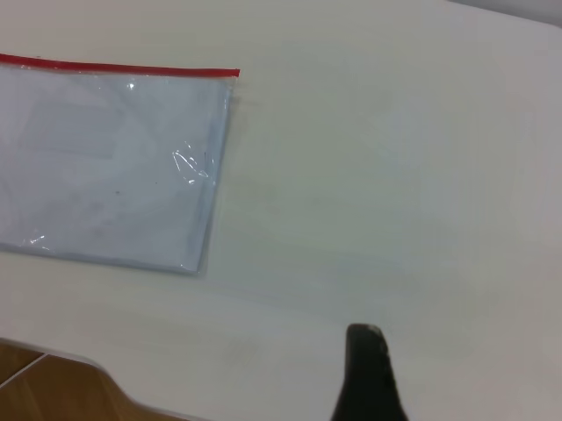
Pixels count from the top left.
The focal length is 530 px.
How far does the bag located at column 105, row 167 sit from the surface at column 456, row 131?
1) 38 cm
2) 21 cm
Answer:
1)
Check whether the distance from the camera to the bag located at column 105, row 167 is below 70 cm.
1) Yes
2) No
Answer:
1)
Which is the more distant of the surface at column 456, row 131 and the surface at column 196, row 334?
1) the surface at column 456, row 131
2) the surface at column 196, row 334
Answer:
1)
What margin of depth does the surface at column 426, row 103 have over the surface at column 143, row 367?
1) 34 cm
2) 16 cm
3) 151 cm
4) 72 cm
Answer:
2)
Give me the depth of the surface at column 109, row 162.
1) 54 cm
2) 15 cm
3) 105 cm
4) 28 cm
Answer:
1)
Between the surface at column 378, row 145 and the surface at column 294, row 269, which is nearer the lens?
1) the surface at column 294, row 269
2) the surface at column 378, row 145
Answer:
1)
